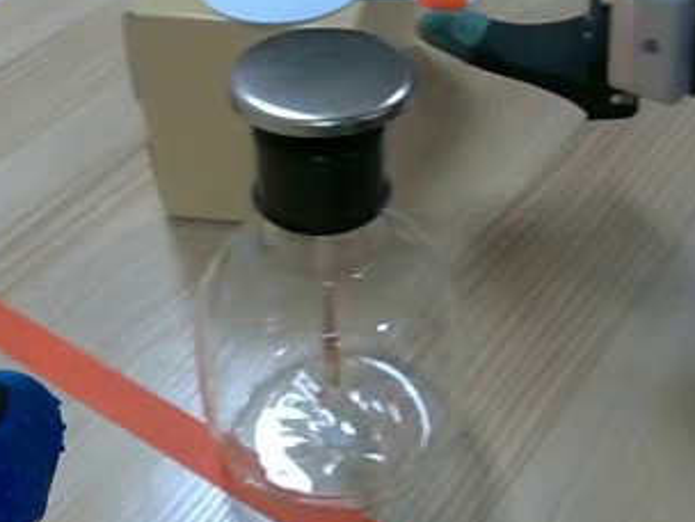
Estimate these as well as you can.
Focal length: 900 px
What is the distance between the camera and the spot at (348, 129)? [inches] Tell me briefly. From the viewpoint of this photo, the spot at (348, 129) is 9.0 inches away.
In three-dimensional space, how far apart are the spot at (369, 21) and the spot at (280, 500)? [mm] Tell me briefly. The 3D distance between the spot at (369, 21) and the spot at (280, 500) comes to 198 millimeters.
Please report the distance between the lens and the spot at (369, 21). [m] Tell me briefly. The range from the camera to the spot at (369, 21) is 0.384 meters.
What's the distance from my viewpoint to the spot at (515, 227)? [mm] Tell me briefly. Looking through the camera, the spot at (515, 227) is about 416 millimeters away.
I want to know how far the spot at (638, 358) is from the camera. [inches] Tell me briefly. From the lens, the spot at (638, 358) is about 14.1 inches away.
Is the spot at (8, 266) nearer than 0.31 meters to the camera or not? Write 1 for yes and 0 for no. 0
